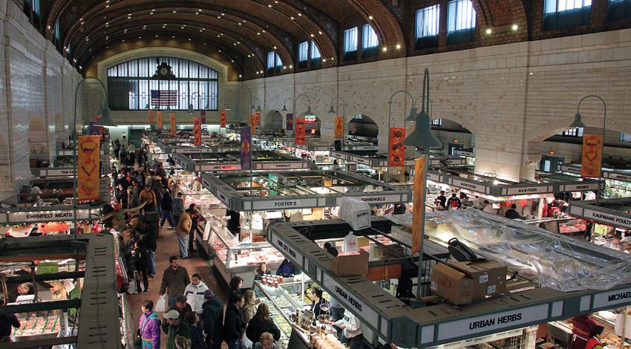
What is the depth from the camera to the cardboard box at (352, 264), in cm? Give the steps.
Opposite edges: (330, 265), (368, 265)
Actual span across the line of sight ≈ 37.5 cm
Span in pixels = 368 - 330 = 38 px
Focal length ≈ 550 px
Distance from the camera = focal length · actual span / span in pixels = 550 · 37.5 / 38 = 542.8 cm
